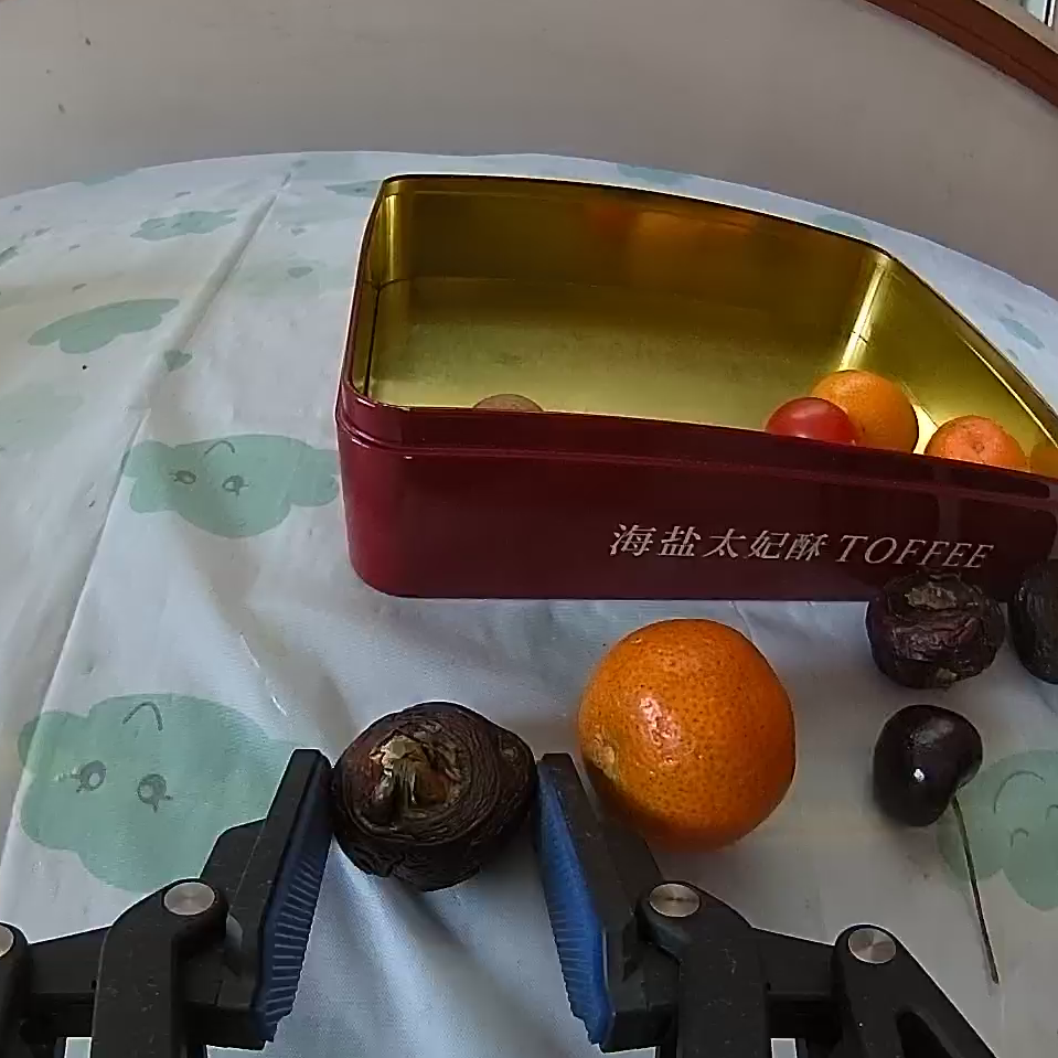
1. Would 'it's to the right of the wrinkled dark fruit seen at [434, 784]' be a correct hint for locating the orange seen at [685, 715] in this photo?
yes
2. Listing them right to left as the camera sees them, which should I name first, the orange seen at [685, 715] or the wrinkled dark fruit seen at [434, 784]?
the orange
